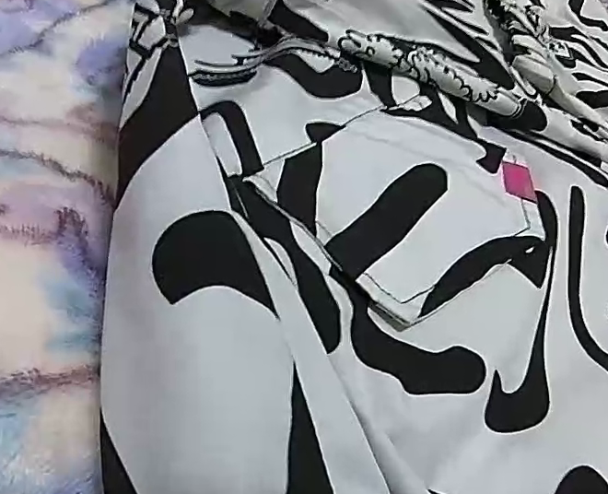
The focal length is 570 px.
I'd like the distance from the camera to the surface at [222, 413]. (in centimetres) The estimated depth of the surface at [222, 413] from the camera is 9.5cm.
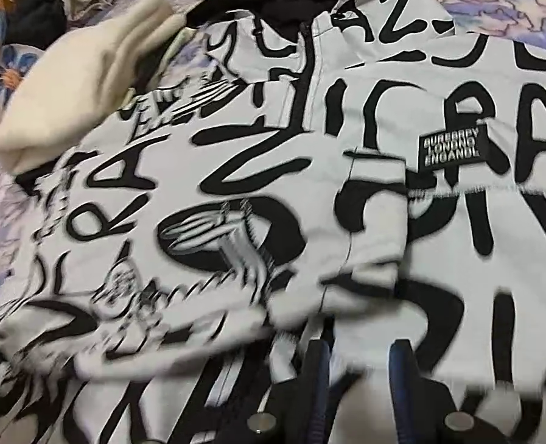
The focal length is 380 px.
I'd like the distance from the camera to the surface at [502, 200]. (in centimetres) The estimated depth of the surface at [502, 200] from the camera is 17.0cm.
